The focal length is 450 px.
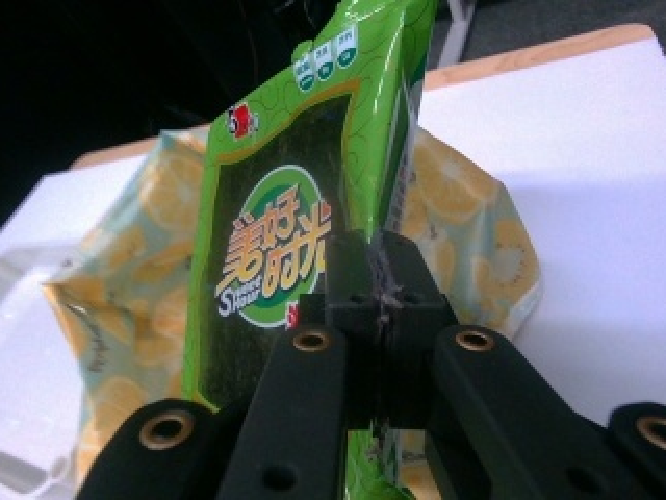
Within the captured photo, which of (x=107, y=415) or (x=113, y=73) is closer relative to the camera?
(x=107, y=415)

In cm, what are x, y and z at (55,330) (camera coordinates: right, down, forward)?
(-27.1, 7.8, 43.2)

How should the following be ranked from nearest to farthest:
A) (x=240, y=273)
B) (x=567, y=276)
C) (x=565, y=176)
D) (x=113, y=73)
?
(x=240, y=273)
(x=567, y=276)
(x=565, y=176)
(x=113, y=73)

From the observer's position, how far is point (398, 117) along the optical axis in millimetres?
100

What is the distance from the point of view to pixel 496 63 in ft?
1.35

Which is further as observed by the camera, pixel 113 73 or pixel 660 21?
pixel 113 73

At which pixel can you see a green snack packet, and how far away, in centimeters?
(298, 221), 13.3 centimeters

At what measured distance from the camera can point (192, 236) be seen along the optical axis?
28.0 centimetres

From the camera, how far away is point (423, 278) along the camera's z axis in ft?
0.28

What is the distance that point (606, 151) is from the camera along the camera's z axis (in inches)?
11.01

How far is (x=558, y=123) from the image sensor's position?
1.016ft

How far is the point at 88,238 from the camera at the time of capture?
0.24 m

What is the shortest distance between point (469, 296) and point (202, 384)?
0.11 meters

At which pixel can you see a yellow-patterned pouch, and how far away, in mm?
(473,221), 207 mm

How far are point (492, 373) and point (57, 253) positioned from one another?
1.691ft

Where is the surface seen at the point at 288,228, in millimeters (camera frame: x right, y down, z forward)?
(-14, -7, 138)

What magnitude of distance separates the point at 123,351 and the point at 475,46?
159.0 cm

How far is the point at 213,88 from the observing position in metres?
1.66
